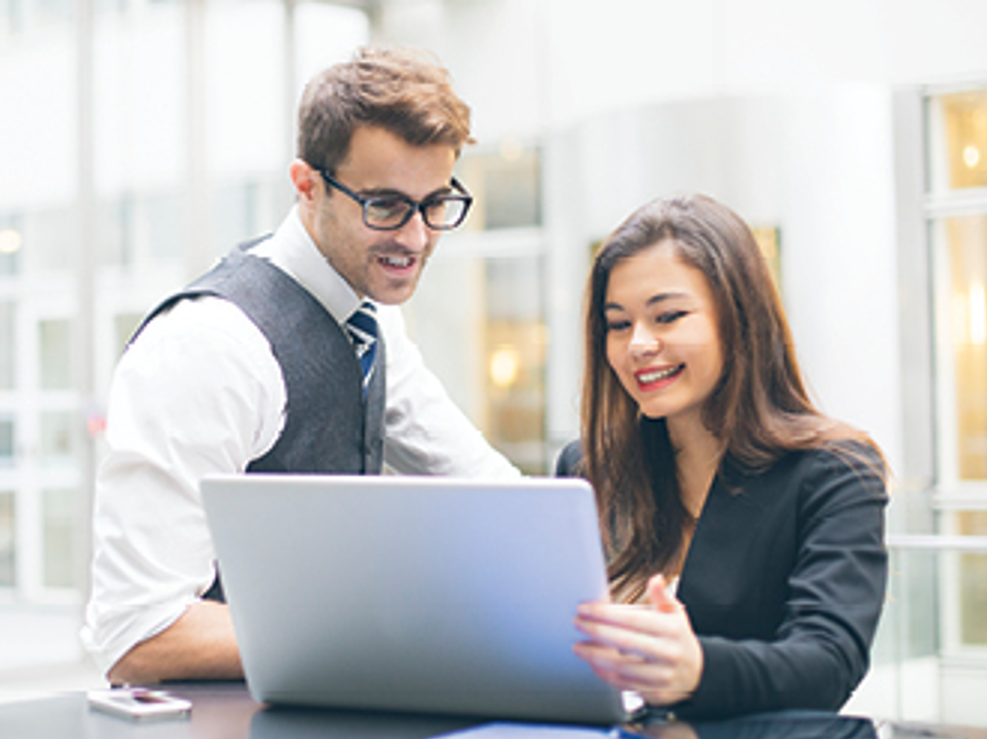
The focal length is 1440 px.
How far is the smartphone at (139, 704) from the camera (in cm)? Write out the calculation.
Opposite edges: (88, 704), (192, 704)
Actual size parallel to the image plane ≈ 10.1 cm
Size in the image = 192 − 88 = 104 px
Distance = focal length × actual size / size in the image = 1440 × 10.1 / 104 = 139.8 cm
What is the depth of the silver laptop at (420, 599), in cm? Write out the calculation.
Opposite edges: (221, 583), (606, 591)
Actual size parallel to the image plane ≈ 34.4 cm
Size in the image = √((606 − 221)² + (591 − 583)²) = 385 px
Distance = focal length × actual size / size in the image = 1440 × 34.4 / 385 = 128.7 cm
